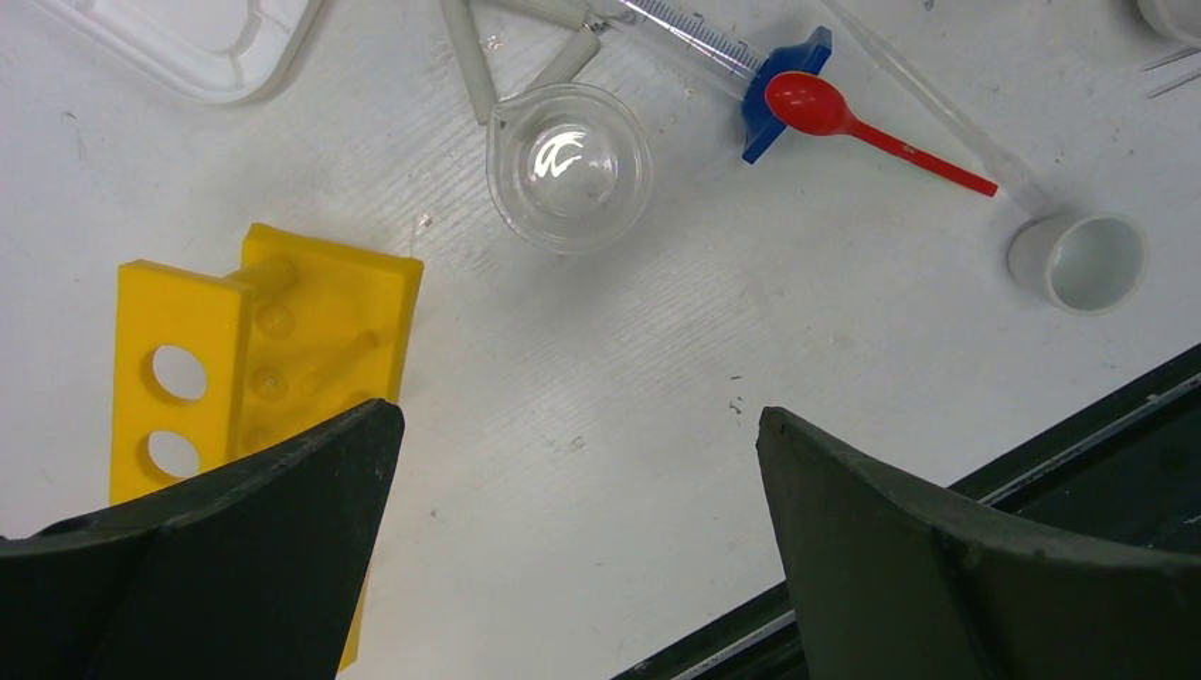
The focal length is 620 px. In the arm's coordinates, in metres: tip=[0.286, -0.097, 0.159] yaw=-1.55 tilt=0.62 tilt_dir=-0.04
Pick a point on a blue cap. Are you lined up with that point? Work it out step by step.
Blue cap: at (802, 57)
Spot straight below the gripper: (576, 298)
Gap right in the image ≈ 0.086 m
Gap up in the image ≈ 0.101 m
Image right, in the arm's axes = (cos(yaw), sin(yaw)) = (cos(-1.55), sin(-1.55)) = (0.021, -1.000)
Image up, in the arm's axes = (-sin(yaw), cos(yaw)) = (1.000, 0.021)
Move = gap right * image right + gap up * image up = 0.086 * (0.021, -1.000) + 0.101 * (1.000, 0.021) = (0.103, -0.084) m
Goal = tip + move = (0.286, -0.097) + (0.103, -0.084) = (0.389, -0.181) m
Length of the move = sqrt(0.103^2 + (-0.084)^2) = 0.133 m
Lined up (within 0.02 m)? 0.133 >= 0.02, so no
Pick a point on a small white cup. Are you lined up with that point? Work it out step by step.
Small white cup: at (1078, 255)
Spot straight below the gripper: (576, 298)
Gap right in the image ≈ 0.232 m
Gap up in the image ≈ 0.024 m
Image right, in the arm's axes = (cos(yaw), sin(yaw)) = (cos(-1.55), sin(-1.55)) = (0.021, -1.000)
Image up, in the arm's axes = (-sin(yaw), cos(yaw)) = (1.000, 0.021)
Move = gap right * image right + gap up * image up = 0.232 * (0.021, -1.000) + 0.024 * (1.000, 0.021) = (0.029, -0.231) m
Goal = tip + move = (0.286, -0.097) + (0.029, -0.231) = (0.315, -0.328) m
Length of the move = sqrt(0.029^2 + (-0.231)^2) = 0.233 m
Lined up (within 0.02 m)? 0.233 >= 0.02, so no
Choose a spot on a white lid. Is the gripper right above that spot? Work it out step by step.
White lid: at (210, 46)
Spot straight below the gripper: (576, 298)
Gap right in the image ≈ -0.154 m
Gap up in the image ≈ 0.110 m
Image right, in the arm's axes = (cos(yaw), sin(yaw)) = (cos(-1.55), sin(-1.55)) = (0.021, -1.000)
Image up, in the arm's axes = (-sin(yaw), cos(yaw)) = (1.000, 0.021)
Move = gap right * image right + gap up * image up = -0.154 * (0.021, -1.000) + 0.110 * (1.000, 0.021) = (0.107, 0.156) m
Goal = tip + move = (0.286, -0.097) + (0.107, 0.156) = (0.393, 0.059) m
Length of the move = sqrt(0.107^2 + 0.156^2) = 0.189 m
Lined up (within 0.02 m)? 0.189 >= 0.02, so no
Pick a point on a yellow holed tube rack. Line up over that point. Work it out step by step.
Yellow holed tube rack: at (293, 326)
Spot straight below the gripper: (576, 298)
Gap right in the image ≈ -0.131 m
Gap up in the image ≈ -0.010 m
Image right, in the arm's axes = (cos(yaw), sin(yaw)) = (cos(-1.55), sin(-1.55)) = (0.021, -1.000)
Image up, in the arm's axes = (-sin(yaw), cos(yaw)) = (1.000, 0.021)
Move = gap right * image right + gap up * image up = -0.131 * (0.021, -1.000) + (-0.010) * (1.000, 0.021) = (-0.013, 0.131) m
Goal = tip + move = (0.286, -0.097) + (-0.013, 0.131) = (0.273, 0.034) m
Length of the move = sqrt((-0.013)^2 + 0.131^2) = 0.132 m
Lined up before the move (within 0.02 m)? 0.132 >= 0.02, so no
